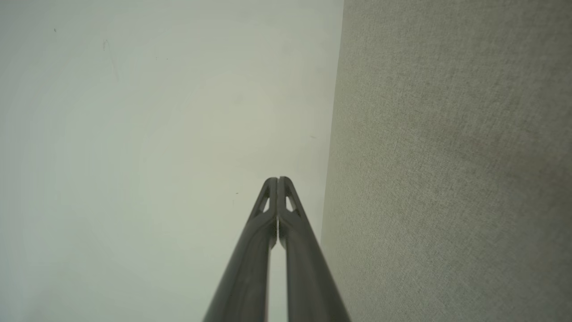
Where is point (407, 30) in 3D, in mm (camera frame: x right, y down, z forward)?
(107, -132, 190)

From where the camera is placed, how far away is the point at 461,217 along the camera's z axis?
147mm

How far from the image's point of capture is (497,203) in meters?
0.124

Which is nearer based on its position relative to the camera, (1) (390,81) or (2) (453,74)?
(2) (453,74)

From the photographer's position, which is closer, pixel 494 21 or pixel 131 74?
pixel 494 21

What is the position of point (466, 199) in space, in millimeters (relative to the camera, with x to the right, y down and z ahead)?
(119, 14, 143)

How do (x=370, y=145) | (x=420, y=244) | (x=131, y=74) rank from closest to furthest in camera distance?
(x=420, y=244) → (x=370, y=145) → (x=131, y=74)

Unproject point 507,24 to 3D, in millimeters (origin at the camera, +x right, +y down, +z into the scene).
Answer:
(119, -83, 110)

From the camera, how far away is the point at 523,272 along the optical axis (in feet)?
0.361

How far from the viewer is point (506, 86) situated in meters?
0.114

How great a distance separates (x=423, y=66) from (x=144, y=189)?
21.78 inches

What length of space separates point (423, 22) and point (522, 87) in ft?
0.338

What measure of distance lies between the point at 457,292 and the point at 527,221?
7.4cm

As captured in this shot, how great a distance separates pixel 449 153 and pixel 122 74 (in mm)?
543

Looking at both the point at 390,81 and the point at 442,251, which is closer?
the point at 442,251

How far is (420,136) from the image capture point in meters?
0.181

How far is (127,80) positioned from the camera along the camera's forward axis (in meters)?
0.419

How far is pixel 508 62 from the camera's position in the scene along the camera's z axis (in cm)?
11.2

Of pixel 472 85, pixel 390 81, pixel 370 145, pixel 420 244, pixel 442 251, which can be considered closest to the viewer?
pixel 472 85

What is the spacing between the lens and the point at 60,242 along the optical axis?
1.682ft

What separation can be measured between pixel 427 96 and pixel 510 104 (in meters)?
0.064

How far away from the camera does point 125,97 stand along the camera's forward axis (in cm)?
42.6

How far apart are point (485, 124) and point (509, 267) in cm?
8.4
